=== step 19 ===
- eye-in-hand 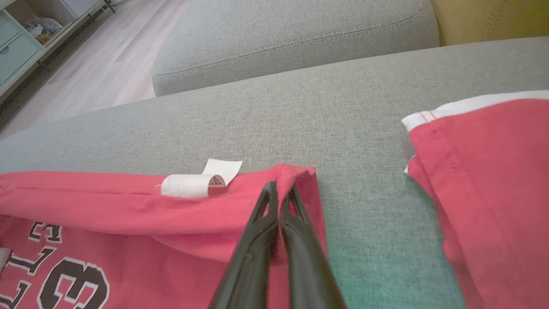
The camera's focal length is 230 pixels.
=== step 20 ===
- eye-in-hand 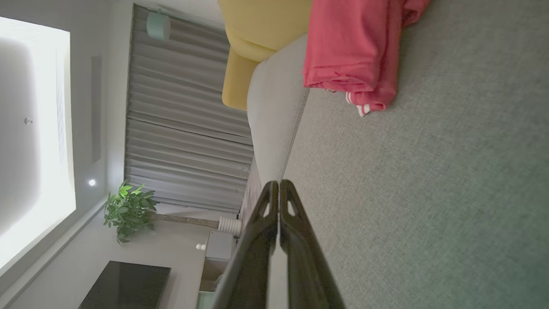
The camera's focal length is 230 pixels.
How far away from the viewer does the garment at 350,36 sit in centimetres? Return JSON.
{"answer_cm": 18.1}
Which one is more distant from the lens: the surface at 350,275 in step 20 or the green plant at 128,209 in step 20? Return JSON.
{"answer": "green plant at 128,209 in step 20"}
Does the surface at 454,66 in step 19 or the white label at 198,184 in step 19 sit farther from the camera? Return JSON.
{"answer": "surface at 454,66 in step 19"}
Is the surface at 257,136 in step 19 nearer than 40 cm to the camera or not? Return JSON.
{"answer": true}
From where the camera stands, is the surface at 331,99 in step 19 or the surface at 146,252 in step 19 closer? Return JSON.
{"answer": "surface at 146,252 in step 19"}
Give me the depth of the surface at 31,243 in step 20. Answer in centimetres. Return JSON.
{"answer_cm": 218.6}
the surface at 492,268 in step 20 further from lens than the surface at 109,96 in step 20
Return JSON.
{"answer": false}
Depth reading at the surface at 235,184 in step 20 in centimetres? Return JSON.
{"answer_cm": 410.3}
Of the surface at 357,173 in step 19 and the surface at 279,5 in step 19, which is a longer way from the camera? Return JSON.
{"answer": "surface at 279,5 in step 19"}
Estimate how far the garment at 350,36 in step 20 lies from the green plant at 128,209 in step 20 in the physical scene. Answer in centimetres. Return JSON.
{"answer_cm": 361.1}
